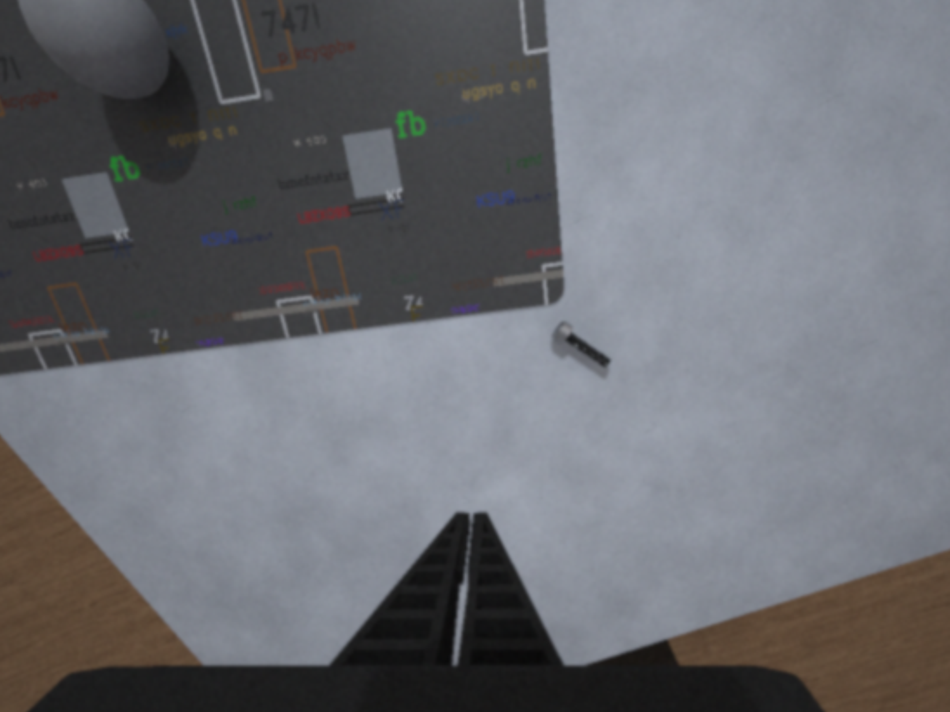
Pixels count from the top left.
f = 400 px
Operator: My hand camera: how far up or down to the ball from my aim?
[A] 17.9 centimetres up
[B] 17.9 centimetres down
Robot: A
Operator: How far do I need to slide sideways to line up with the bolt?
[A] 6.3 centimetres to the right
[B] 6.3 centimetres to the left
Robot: A
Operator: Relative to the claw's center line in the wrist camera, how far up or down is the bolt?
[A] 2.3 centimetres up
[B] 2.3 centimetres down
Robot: A
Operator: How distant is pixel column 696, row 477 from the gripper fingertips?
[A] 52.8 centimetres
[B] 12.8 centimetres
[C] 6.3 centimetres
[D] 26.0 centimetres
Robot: D
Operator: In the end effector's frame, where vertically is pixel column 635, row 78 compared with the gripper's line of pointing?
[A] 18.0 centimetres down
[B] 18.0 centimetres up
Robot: B
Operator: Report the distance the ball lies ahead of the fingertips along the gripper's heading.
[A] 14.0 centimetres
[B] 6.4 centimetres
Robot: A
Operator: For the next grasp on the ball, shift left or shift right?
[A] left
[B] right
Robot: A
